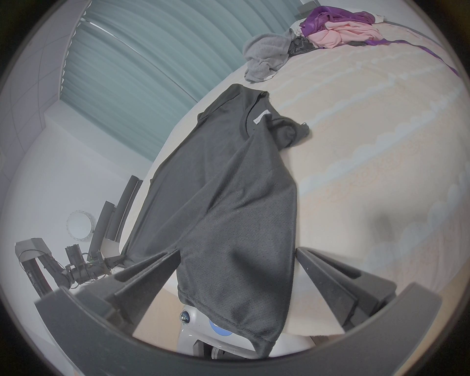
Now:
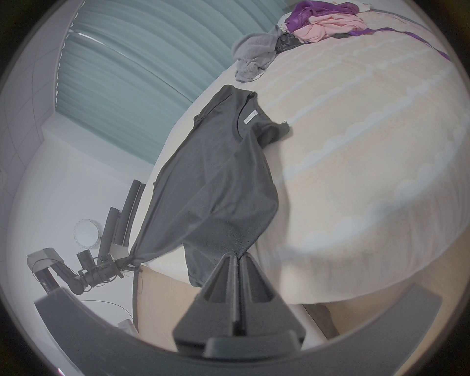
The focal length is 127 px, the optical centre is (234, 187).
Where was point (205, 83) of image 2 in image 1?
[211, 83]
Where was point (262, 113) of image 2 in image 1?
[275, 113]
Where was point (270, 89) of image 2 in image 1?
[284, 90]
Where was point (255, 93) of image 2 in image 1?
[266, 93]
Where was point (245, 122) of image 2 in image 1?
[255, 121]
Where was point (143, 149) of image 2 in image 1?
[144, 145]
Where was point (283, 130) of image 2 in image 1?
[302, 132]
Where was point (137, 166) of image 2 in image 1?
[136, 162]
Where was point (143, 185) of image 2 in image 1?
[140, 181]
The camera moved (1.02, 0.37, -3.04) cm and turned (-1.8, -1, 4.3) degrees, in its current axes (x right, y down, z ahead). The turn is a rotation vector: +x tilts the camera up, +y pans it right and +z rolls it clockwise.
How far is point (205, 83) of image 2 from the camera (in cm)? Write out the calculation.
In image 1: (211, 83)
Lens distortion: too large to triangulate
Depth by eye ≈ 123.2 cm
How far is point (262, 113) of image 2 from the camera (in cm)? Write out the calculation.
In image 1: (275, 113)
Lens distortion: too large to triangulate
Depth by eye ≈ 20.5 cm
